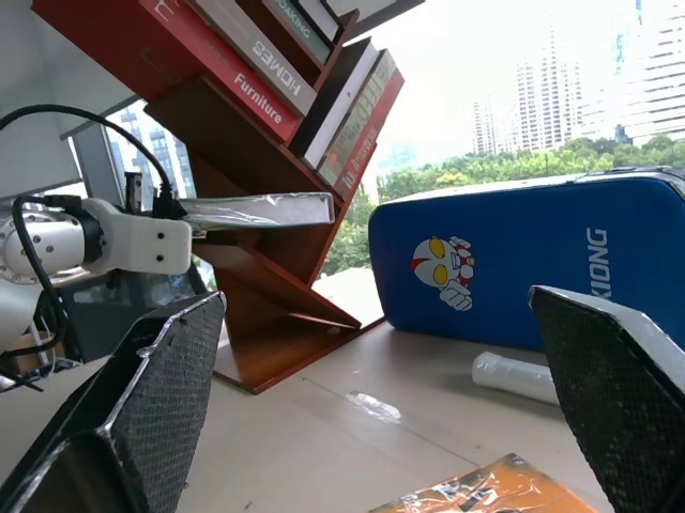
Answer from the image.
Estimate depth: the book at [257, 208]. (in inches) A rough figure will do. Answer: 16
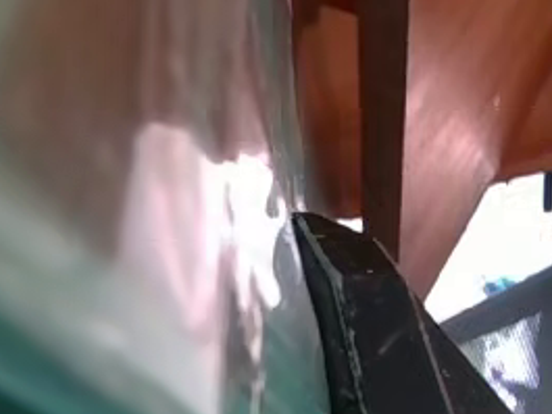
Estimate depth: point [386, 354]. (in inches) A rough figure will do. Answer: 3
